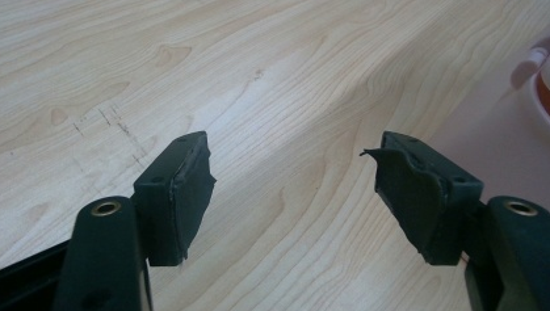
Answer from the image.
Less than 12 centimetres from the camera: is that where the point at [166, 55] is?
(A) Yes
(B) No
B
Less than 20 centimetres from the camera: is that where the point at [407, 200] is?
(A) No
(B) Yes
B
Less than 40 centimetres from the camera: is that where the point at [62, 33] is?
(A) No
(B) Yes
B
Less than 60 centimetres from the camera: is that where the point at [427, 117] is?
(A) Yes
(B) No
A
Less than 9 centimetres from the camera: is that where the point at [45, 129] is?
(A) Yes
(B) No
B
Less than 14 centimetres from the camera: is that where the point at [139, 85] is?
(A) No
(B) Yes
A
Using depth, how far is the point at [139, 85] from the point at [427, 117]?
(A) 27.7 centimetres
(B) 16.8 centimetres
A
